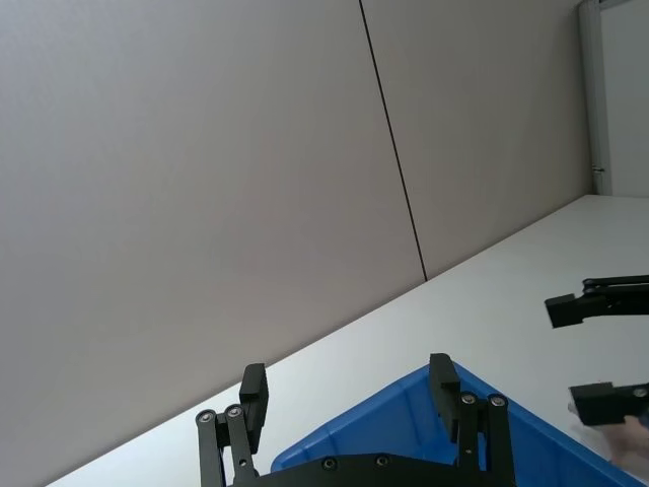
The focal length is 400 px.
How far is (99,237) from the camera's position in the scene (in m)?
0.44

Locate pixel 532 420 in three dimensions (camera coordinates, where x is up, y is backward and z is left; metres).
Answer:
(-0.124, -0.269, -0.140)

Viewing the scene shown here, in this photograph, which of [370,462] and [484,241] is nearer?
[370,462]

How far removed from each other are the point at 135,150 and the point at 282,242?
8.20 inches

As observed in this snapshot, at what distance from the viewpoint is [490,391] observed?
303 mm

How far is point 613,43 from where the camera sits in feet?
2.14

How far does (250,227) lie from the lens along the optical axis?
51.5 cm

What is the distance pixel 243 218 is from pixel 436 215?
31.1 centimetres

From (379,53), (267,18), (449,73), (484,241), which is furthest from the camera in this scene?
(484,241)

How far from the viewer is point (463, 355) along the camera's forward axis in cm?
46.1

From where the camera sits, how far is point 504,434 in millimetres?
139

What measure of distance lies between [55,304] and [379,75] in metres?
0.49

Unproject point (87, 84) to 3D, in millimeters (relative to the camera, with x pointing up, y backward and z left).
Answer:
(160, -415, 250)

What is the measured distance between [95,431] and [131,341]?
0.369 ft

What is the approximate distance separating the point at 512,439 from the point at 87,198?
1.509ft

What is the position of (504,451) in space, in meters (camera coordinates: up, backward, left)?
(-0.072, -0.132, -0.059)

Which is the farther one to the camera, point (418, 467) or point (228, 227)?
point (228, 227)

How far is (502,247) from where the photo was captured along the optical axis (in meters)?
0.68

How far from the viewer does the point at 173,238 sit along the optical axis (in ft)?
1.56

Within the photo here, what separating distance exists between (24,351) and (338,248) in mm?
387

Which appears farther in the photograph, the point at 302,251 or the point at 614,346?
the point at 302,251

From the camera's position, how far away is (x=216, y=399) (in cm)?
50.5

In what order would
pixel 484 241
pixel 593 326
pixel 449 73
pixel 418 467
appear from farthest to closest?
pixel 484 241, pixel 449 73, pixel 593 326, pixel 418 467
